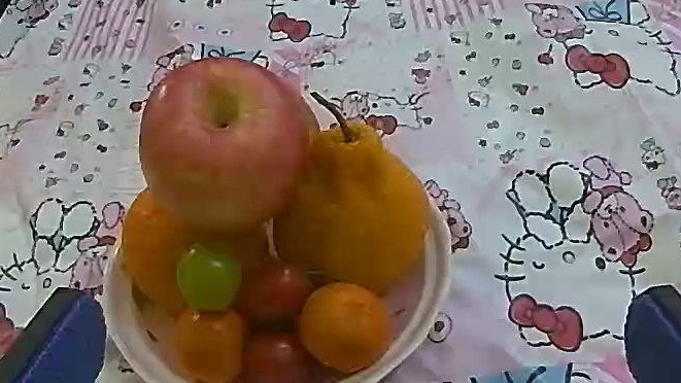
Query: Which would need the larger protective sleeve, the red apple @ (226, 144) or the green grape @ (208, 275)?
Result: The red apple
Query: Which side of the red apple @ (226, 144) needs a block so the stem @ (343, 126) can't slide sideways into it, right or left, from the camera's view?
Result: Right
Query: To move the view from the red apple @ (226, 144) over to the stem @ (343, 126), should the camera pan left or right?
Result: Right
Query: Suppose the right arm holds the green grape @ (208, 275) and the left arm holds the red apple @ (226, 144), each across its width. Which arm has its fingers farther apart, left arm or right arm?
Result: Left arm
